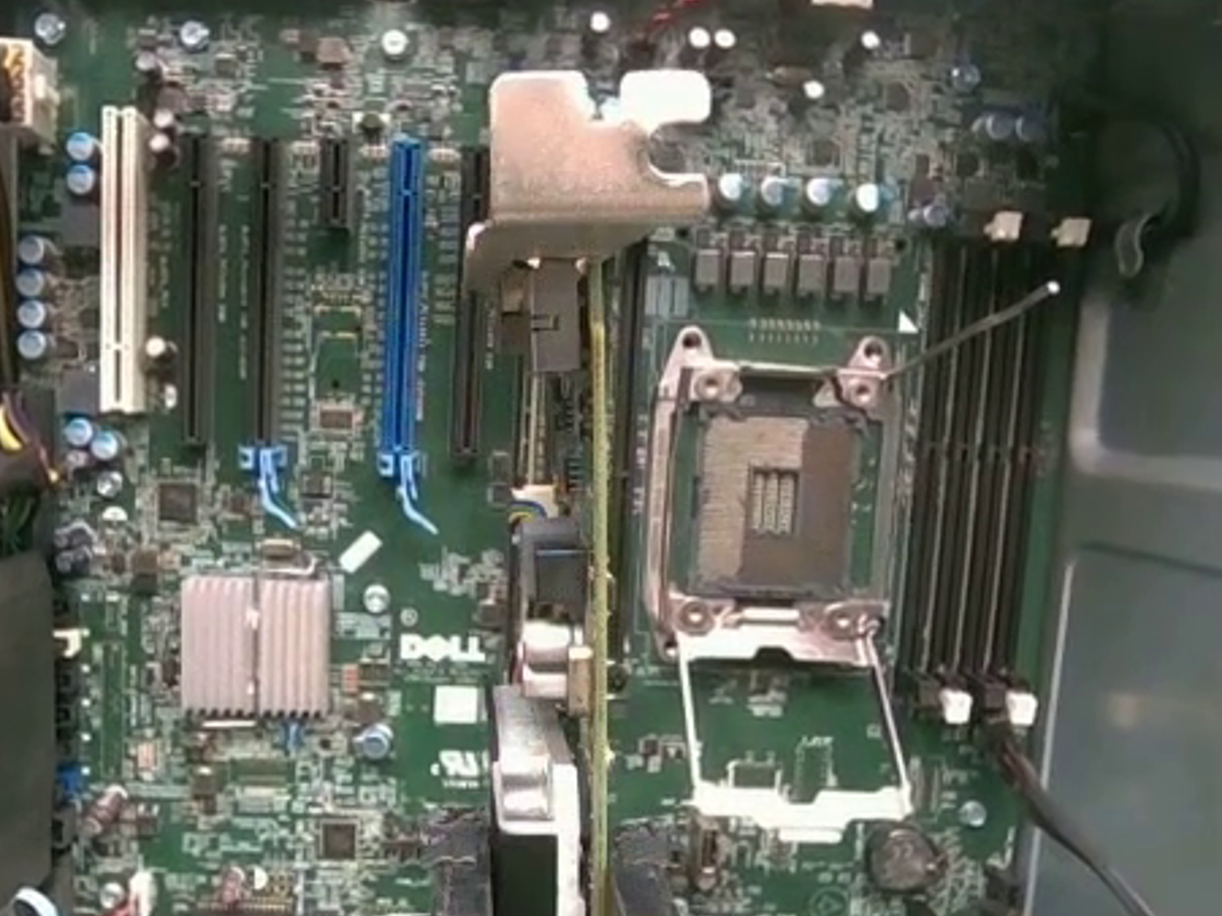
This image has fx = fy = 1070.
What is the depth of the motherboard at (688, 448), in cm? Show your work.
Real span ≈ 30.8 cm
Edges: (60, 448), (1060, 448)
Span in the image = 1060 - 60 = 1000 px
Distance from the camera = focal length × real span / span in the image = 1070 × 30.8 / 1000 = 33.0 cm
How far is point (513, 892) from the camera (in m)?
0.13
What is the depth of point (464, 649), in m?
0.34
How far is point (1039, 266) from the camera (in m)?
0.32
